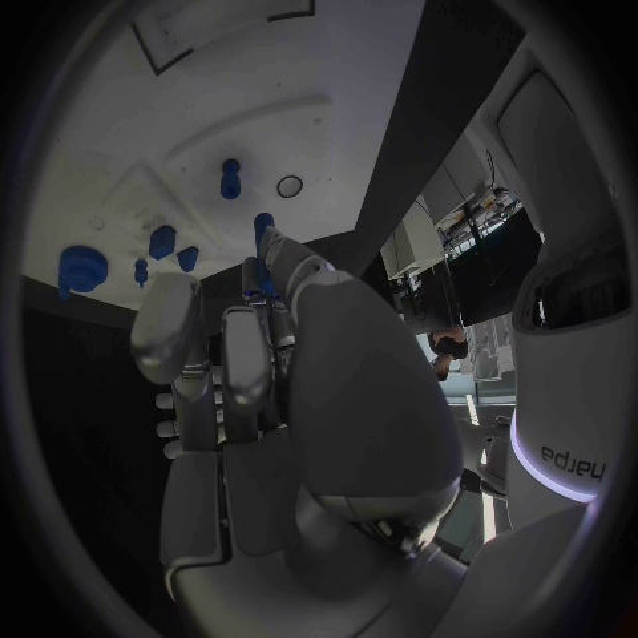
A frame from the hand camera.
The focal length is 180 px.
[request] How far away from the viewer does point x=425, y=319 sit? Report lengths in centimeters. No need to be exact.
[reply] 148 centimeters
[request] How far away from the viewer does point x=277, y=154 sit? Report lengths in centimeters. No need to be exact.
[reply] 10 centimeters
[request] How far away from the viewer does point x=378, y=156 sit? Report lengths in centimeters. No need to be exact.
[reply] 13 centimeters
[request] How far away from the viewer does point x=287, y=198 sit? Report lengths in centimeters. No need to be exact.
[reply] 15 centimeters
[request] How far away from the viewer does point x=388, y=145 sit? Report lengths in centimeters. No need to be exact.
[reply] 12 centimeters
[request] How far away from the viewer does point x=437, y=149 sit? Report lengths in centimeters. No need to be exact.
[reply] 13 centimeters
